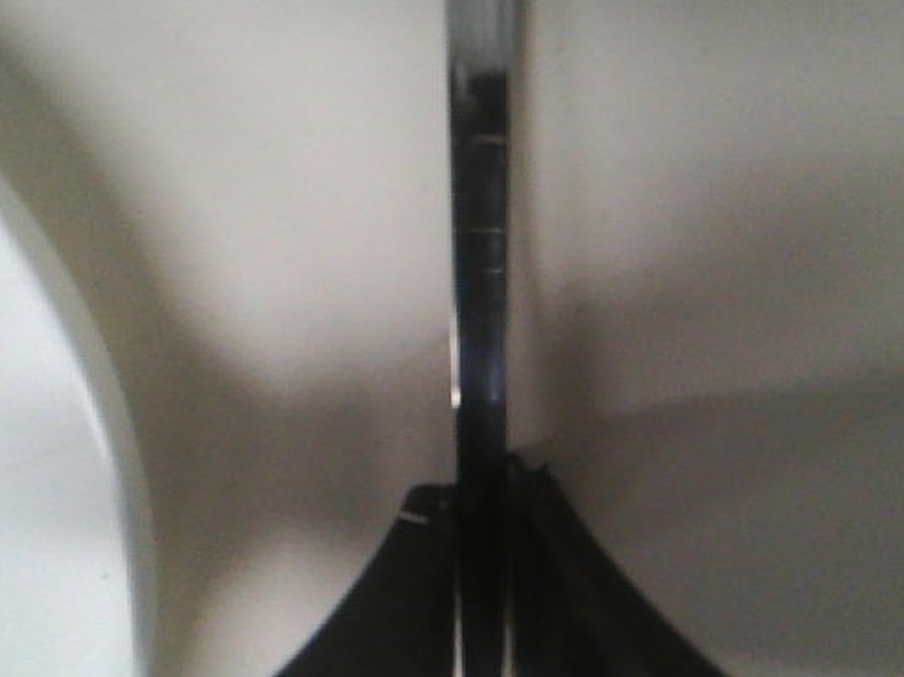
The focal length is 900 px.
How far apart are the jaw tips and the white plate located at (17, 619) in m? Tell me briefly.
roughly 0.072 m
